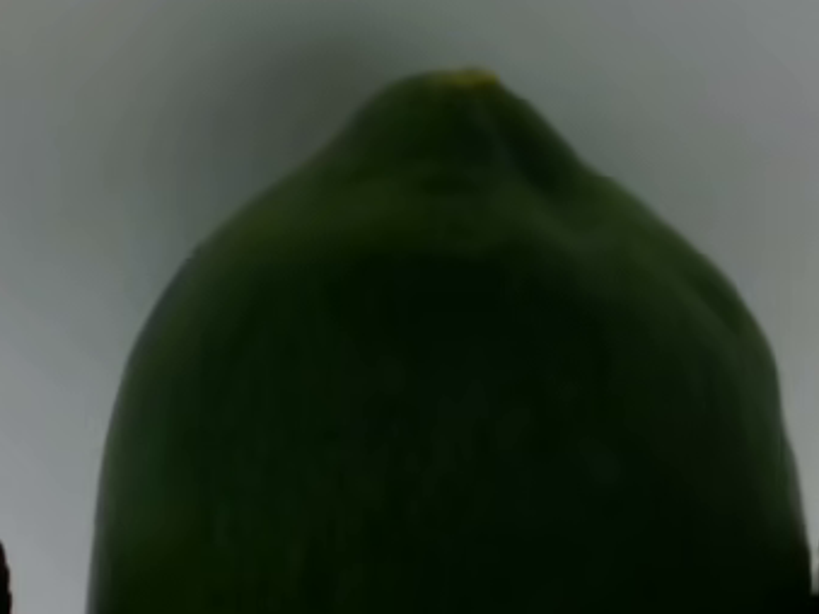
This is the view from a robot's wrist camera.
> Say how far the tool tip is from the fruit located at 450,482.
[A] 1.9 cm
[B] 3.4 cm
[B]
